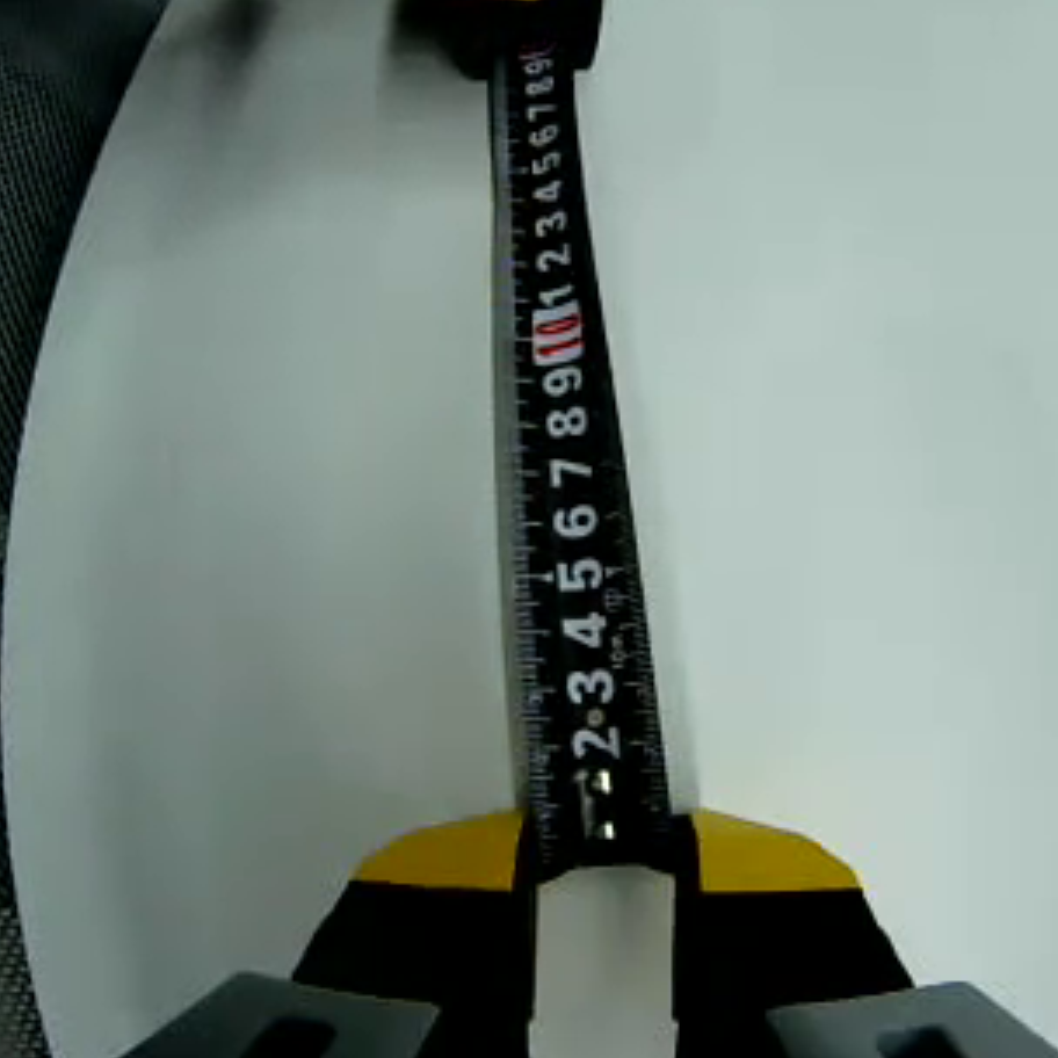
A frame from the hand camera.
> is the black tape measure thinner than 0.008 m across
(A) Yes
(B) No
(B)
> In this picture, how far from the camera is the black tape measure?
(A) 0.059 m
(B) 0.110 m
(B)
